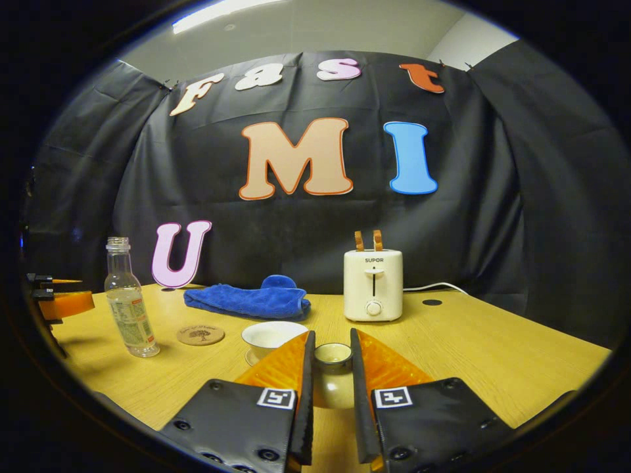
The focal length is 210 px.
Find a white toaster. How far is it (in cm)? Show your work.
Location: (371, 267)
Edge pixels: (344, 285), (402, 285)
Apparent span = 402 - 344 = 58 px
True span ~ 12.4 cm
Depth = focal length * true span / apparent span = 210 * 12.4 / 58 = 44.9 cm
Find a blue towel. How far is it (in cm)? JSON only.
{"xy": [274, 303], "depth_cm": 45.1}
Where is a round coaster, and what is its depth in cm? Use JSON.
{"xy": [198, 336], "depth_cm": 29.3}
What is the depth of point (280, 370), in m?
0.09
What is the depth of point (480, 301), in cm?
46.7
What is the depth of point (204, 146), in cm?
66.9
